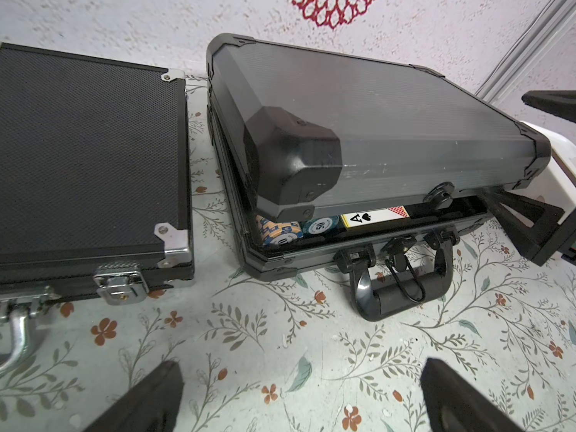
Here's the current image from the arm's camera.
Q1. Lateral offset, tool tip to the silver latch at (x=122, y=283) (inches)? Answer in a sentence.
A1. The off-center distance of the silver latch at (x=122, y=283) from the gripper centerline is 4.8 in left.

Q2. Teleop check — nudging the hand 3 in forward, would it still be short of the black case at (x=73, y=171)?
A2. Yes

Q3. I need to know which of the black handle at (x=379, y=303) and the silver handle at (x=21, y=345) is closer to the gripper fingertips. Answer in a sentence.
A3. Looking at the black handle at (x=379, y=303) and the silver handle at (x=21, y=345), the one closer to the robot's fingers is the black handle.

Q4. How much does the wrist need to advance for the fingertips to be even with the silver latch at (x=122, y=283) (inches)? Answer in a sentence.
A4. The along-axis distance from the fingertips to the silver latch at (x=122, y=283) works out to 2.9 in.

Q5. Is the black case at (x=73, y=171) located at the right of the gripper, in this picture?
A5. No

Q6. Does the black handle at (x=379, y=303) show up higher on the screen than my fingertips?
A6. Yes.

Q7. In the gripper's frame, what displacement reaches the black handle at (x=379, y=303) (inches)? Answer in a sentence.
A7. The fingertips will meet the black handle at (x=379, y=303) after a gripper-frame move of 2.5 in right, 3.0 in down and 4.6 in forward.

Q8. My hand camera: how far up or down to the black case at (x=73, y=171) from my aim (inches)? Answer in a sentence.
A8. The up/down move of the end effector in its own frame that lines it up with the black case at (x=73, y=171) is 1.6 in up.

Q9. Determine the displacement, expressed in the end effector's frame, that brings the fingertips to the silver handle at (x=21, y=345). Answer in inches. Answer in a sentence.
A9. The hand-frame displacement from the fingertips to the silver handle at (x=21, y=345) is 6.9 in left, 1.7 in down and 1.9 in forward.

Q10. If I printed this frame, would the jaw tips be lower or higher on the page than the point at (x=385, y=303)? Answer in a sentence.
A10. The jaw tips are lower in the frame.

